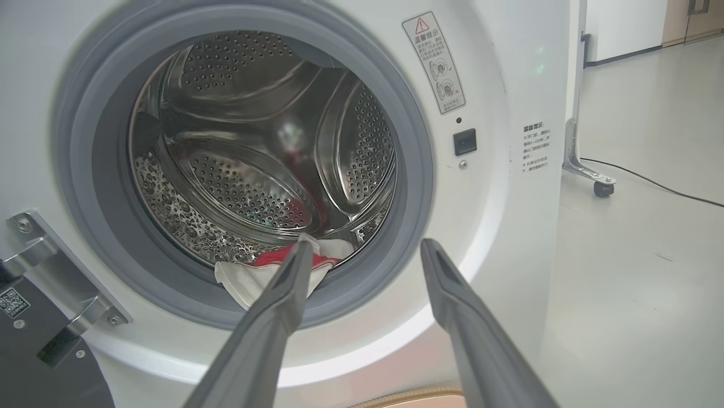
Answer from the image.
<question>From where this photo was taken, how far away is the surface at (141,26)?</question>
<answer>191 mm, roughly.</answer>
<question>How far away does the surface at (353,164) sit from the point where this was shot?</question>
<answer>I'd estimate 639 mm.</answer>
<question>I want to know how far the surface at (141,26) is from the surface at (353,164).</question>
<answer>That's roughly 470 mm.</answer>
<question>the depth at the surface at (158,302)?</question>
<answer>Somewhere near 299 mm.</answer>
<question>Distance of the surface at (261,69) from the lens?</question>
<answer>Close to 525 mm.</answer>
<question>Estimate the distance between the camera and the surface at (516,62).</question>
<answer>About 222 mm from the camera.</answer>
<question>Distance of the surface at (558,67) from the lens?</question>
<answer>About 229 mm from the camera.</answer>
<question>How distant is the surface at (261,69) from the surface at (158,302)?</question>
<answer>Just about 443 mm.</answer>
